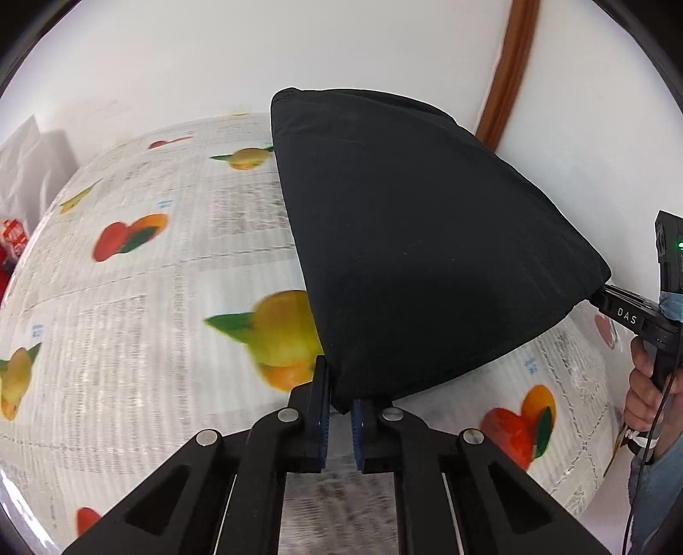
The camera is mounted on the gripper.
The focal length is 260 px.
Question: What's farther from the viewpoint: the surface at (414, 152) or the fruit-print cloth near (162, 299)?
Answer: surface at (414, 152)

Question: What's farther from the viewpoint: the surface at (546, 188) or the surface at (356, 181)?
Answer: surface at (546, 188)

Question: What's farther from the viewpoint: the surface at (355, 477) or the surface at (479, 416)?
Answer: surface at (479, 416)

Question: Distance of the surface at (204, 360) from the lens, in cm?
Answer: 12.2

